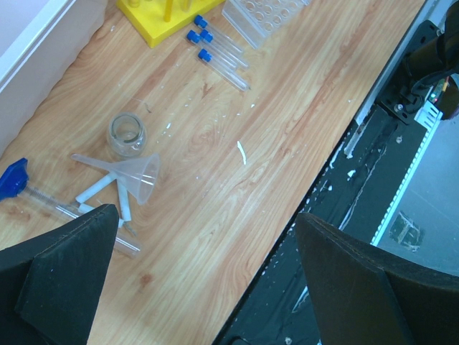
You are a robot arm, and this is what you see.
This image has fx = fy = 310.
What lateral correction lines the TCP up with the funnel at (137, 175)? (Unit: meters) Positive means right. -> -0.083
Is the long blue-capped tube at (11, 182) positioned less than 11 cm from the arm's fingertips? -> No.
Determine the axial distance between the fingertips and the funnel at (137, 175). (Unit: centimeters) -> 15.2
